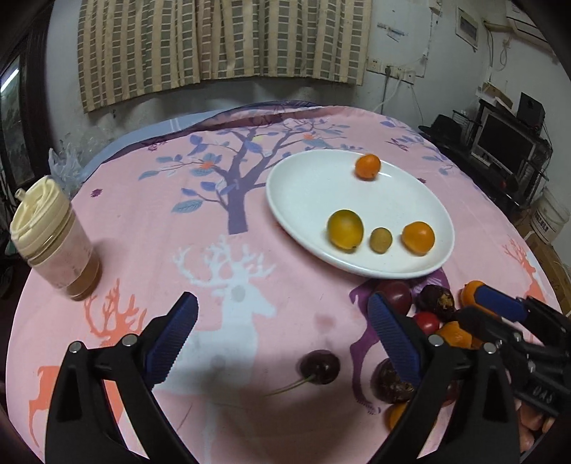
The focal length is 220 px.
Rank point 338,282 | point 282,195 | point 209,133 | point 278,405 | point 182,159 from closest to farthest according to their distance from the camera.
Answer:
point 278,405, point 338,282, point 282,195, point 182,159, point 209,133

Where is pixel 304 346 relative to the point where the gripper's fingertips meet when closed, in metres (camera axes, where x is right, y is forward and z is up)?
(0.018, 0.032, -0.057)

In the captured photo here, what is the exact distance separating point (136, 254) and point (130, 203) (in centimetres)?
11.0

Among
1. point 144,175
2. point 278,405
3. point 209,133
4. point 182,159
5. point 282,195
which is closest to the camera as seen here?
point 278,405

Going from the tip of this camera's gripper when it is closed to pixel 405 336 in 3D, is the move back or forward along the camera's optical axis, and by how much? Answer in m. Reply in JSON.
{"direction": "back", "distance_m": 0.061}

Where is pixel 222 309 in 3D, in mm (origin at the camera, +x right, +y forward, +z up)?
(-53, 182, -66)

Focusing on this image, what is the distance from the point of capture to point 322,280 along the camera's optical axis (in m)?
0.205

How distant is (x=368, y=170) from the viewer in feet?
1.034

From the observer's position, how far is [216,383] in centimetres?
13.4

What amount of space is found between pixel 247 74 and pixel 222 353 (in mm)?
987

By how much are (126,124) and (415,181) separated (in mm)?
1286

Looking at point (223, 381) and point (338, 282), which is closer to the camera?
point (223, 381)

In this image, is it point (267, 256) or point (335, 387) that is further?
point (267, 256)

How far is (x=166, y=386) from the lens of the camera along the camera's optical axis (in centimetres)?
12.4

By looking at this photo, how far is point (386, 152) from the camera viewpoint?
1.459ft

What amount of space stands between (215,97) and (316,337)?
3.624 feet

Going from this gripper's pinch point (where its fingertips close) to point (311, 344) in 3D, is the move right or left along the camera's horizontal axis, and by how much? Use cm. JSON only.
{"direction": "right", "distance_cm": 2.4}

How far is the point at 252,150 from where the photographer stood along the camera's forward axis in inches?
15.83

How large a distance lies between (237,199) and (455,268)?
1.010 ft

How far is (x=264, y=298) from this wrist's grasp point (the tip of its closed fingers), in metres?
0.068

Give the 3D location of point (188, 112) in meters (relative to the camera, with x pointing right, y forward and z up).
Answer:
(-0.471, 0.909, 0.617)

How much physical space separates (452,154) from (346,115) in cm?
80.6

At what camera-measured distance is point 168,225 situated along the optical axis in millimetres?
247

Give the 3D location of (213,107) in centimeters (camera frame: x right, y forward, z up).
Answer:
(-34.1, 92.3, 63.4)

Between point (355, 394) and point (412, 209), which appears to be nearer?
point (355, 394)

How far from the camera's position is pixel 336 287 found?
0.201 meters

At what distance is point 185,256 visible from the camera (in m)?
0.219
